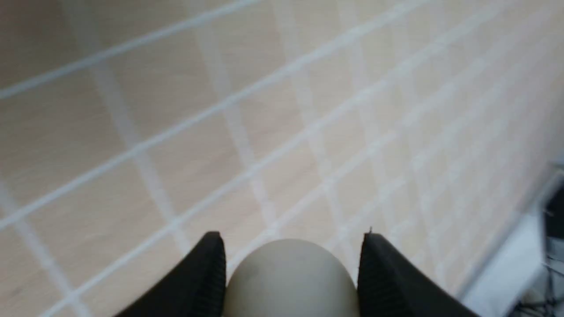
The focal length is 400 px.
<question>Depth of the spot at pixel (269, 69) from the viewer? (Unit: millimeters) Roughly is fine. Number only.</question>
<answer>210</answer>
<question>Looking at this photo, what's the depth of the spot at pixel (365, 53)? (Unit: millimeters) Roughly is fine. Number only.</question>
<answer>258</answer>
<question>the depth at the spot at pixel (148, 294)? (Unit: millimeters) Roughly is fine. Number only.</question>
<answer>82</answer>
